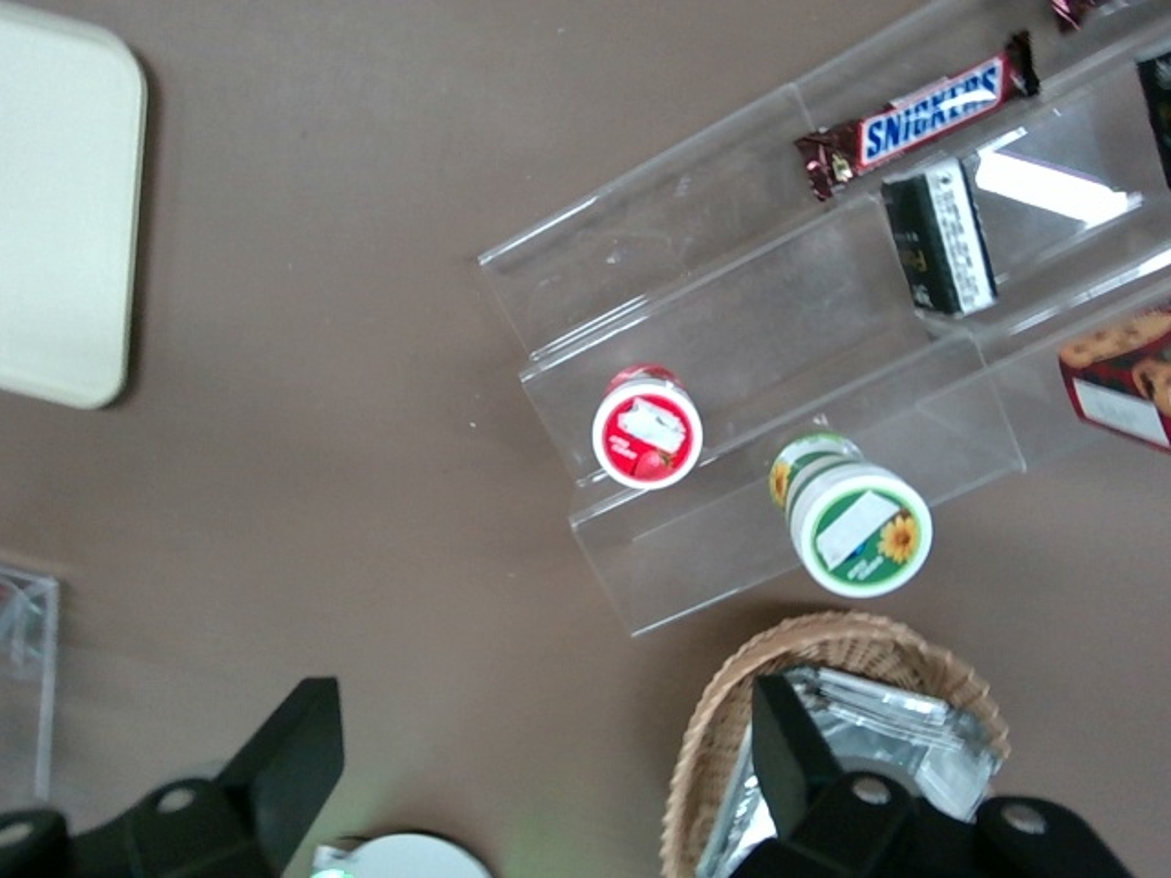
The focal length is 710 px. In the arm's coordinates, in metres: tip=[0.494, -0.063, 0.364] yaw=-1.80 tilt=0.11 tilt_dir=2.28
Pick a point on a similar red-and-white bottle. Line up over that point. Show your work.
Similar red-and-white bottle: pixel (644, 430)
Where the gripper would land: (603, 457)
Error right in the picture ≈ 0.022 m
Error up in the picture ≈ 0.013 m
Picture right, in the arm's axes = (cos(yaw), sin(yaw)) = (cos(-1.80), sin(-1.80)) = (-0.227, -0.974)
Picture up, in the arm's axes = (-sin(yaw), cos(yaw)) = (0.974, -0.227)
Move = error right * picture right + error up * picture up = 0.022 * (-0.227, -0.974) + 0.013 * (0.974, -0.227) = (0.008, -0.024) m
Target = tip + move = (0.494, -0.063) + (0.008, -0.024) = (0.502, -0.087) m
Length of the move = sqrt(0.008^2 + (-0.024)^2) = 0.025 m
Lined up to begin with (within 0.02 m)? 0.025 >= 0.02, so no
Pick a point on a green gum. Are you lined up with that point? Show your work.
Green gum: pixel (859, 527)
Where the gripper would land: (603, 457)
Error right in the picture ≈ 0.109 m
Error up in the picture ≈ -0.016 m
Picture right, in the arm's axes = (cos(yaw), sin(yaw)) = (cos(-1.80), sin(-1.80)) = (-0.227, -0.974)
Picture up, in the arm's axes = (-sin(yaw), cos(yaw)) = (0.974, -0.227)
Move = error right * picture right + error up * picture up = 0.109 * (-0.227, -0.974) + (-0.016) * (0.974, -0.227) = (-0.040, -0.103) m
Target = tip + move = (0.494, -0.063) + (-0.040, -0.103) = (0.454, -0.166) m
Length of the move = sqrt((-0.040)^2 + (-0.103)^2) = 0.110 m
Lined up (within 0.02 m)? 0.110 >= 0.02, so no
